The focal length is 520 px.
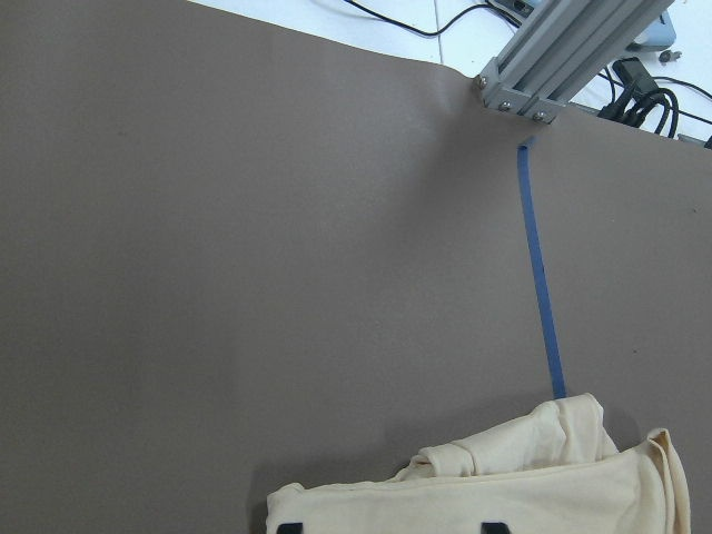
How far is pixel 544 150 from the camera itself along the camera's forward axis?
16.41 inches

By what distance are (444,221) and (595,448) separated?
0.172 m

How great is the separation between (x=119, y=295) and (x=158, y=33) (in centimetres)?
17.8

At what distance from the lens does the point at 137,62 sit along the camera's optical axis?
315 millimetres

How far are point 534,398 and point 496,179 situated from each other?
0.160m

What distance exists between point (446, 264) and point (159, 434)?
196 millimetres

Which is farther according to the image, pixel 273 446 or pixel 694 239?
pixel 694 239

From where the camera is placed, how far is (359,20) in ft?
1.837

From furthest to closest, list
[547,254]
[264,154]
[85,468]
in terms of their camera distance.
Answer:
[547,254] > [264,154] > [85,468]

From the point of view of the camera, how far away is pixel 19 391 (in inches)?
8.97

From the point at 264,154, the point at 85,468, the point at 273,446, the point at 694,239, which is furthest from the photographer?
the point at 694,239

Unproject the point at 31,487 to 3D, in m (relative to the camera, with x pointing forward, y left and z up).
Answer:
(0.216, 0.136, -0.091)

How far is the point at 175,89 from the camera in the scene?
317mm

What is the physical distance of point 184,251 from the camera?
279mm

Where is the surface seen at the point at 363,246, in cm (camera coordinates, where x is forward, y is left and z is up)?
(32.1, -0.4, 1.5)

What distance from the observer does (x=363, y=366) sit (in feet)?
0.950

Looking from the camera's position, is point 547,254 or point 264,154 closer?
point 264,154

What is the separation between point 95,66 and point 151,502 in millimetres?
244

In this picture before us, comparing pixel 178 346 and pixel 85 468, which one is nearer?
pixel 85 468

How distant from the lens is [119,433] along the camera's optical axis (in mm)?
235

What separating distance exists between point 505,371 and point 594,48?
0.741 feet

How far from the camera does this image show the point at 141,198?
0.928ft

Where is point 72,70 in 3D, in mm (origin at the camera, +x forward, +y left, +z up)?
(298, 164, 115)
